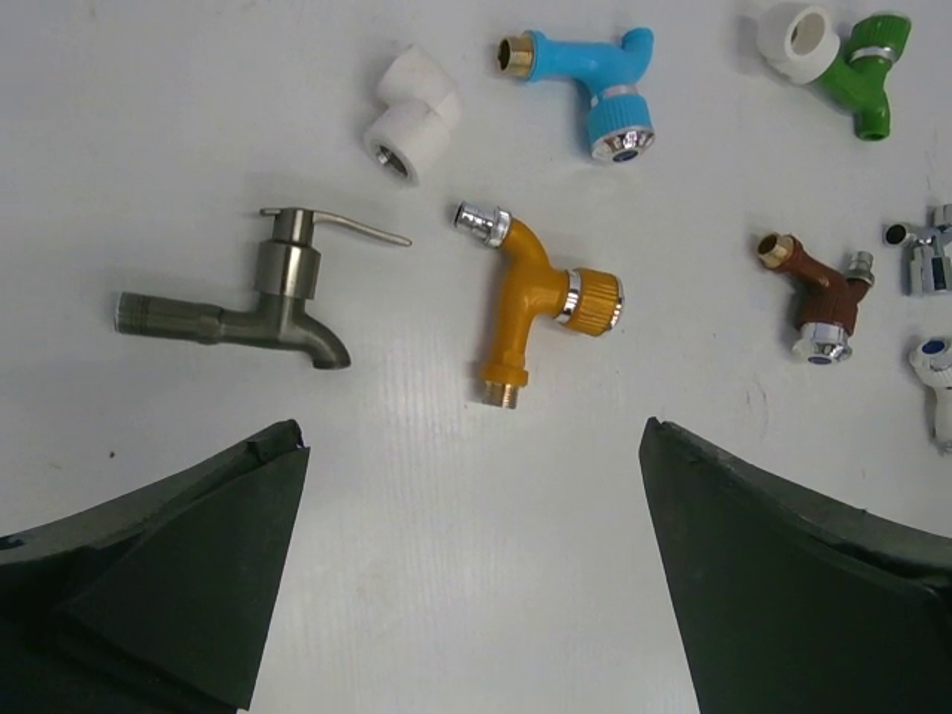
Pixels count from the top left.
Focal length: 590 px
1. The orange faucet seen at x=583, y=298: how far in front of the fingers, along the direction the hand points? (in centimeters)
Roughly 15.5 centimeters.
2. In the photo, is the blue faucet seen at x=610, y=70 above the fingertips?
Yep.
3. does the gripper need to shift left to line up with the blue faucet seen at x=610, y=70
nope
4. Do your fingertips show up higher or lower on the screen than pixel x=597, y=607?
The fingertips are higher in the frame.
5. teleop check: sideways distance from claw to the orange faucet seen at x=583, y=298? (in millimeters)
My estimate is 60 millimeters right.
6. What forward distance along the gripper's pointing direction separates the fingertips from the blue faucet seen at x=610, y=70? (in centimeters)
Approx. 27.4 centimeters.
